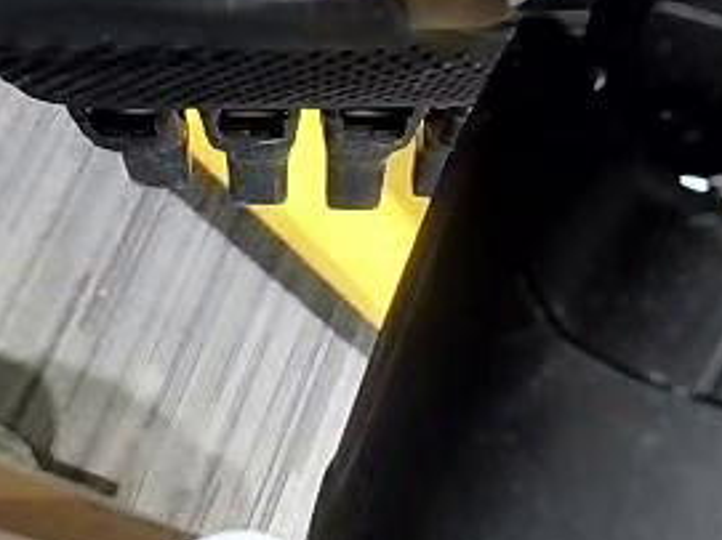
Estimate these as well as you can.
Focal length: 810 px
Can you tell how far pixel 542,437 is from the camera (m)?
0.067 metres
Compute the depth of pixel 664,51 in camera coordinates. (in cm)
6.2 centimetres
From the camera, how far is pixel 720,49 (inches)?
2.5 inches
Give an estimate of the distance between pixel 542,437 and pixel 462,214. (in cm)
2.0 centimetres
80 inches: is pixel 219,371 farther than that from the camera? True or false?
False
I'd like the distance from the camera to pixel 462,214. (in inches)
2.7 inches
